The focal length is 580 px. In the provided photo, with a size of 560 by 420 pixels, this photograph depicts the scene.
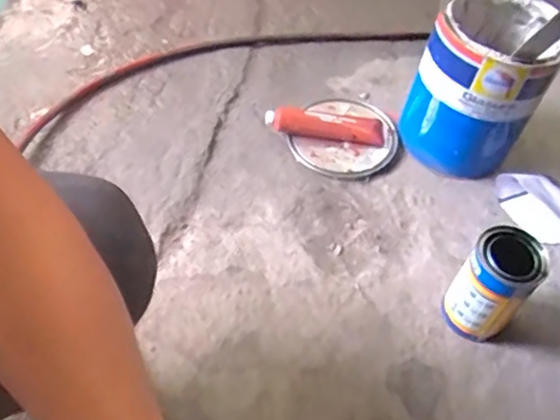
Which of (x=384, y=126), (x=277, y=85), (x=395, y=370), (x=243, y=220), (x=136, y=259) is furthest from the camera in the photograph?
(x=277, y=85)

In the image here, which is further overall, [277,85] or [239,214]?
[277,85]

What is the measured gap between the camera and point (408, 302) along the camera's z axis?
0.69m

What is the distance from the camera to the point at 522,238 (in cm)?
59.3

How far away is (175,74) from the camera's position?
88.3 centimetres

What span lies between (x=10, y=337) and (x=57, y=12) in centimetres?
76.5

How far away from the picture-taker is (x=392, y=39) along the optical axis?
0.96 m

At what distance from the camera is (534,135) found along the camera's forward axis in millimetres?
810

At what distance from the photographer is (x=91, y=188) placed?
44.6 centimetres

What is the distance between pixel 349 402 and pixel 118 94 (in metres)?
0.54

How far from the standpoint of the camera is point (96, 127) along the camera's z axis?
0.82 meters

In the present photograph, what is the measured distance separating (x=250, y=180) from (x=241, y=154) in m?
0.05

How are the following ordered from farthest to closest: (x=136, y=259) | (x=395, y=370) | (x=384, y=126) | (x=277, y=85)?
(x=277, y=85)
(x=384, y=126)
(x=395, y=370)
(x=136, y=259)

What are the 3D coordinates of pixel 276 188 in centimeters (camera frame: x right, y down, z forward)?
(-0.4, -2.8, 77.0)

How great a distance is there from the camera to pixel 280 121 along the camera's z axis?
80.6 cm

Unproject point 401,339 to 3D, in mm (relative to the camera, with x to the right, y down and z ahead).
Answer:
(138, 147, 657)

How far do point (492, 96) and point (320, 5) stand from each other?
437mm

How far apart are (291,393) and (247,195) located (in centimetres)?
26.5

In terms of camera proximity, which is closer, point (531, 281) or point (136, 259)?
point (136, 259)

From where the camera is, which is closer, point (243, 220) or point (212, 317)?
point (212, 317)

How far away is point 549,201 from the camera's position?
0.74 meters

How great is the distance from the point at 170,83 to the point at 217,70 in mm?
76

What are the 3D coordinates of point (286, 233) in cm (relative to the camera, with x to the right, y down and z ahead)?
(0.8, 3.0, 73.6)
